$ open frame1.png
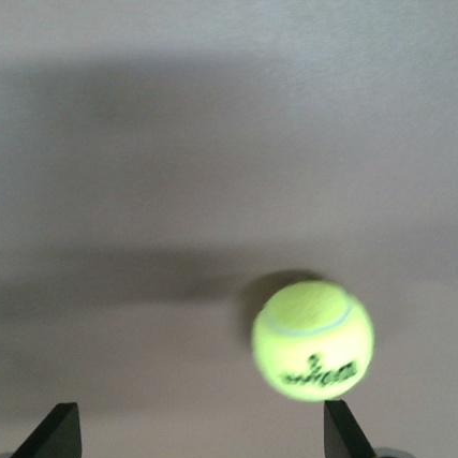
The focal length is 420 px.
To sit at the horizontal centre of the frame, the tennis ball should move left.
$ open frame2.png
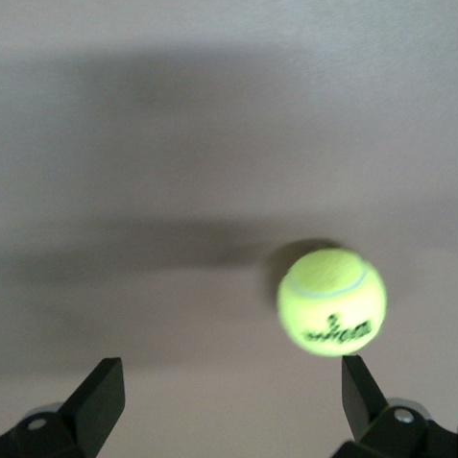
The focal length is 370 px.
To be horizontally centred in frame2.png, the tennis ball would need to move left.
